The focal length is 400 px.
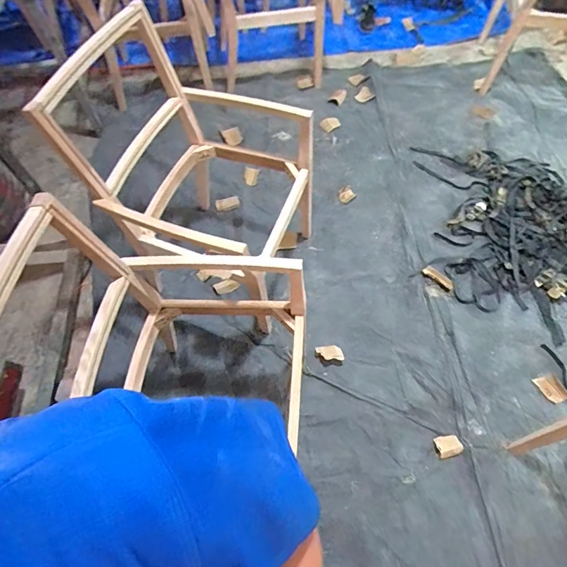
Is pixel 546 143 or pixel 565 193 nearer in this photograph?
pixel 565 193

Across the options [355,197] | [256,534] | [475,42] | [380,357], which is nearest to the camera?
[256,534]

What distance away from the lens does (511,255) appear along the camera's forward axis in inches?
65.29

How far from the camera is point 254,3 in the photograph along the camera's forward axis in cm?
243.9

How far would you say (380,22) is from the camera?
2410 millimetres

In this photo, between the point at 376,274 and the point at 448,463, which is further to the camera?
the point at 376,274

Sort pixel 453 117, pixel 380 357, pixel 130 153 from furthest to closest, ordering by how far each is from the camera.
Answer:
pixel 453 117
pixel 380 357
pixel 130 153

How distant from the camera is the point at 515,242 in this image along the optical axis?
1679 millimetres

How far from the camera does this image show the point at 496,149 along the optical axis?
1.952m

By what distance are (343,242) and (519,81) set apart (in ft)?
4.663

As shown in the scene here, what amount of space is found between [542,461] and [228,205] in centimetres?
157.2

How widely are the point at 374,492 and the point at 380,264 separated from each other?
0.875 m

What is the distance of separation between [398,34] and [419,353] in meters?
2.061

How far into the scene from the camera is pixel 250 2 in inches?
94.50

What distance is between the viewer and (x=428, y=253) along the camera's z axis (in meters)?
1.696

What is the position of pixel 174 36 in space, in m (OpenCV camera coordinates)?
(-0.475, -1.073, 1.724)

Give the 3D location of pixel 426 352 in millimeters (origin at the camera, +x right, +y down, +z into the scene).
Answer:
(538, 260, 1493)

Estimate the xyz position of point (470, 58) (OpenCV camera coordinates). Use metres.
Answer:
(1.075, -1.294, 2.287)

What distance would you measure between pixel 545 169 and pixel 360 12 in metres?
1.445

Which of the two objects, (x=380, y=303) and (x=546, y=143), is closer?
(x=380, y=303)

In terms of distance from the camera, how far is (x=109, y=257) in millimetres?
929

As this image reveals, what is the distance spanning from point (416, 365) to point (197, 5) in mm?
1748

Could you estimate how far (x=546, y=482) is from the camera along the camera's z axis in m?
1.293
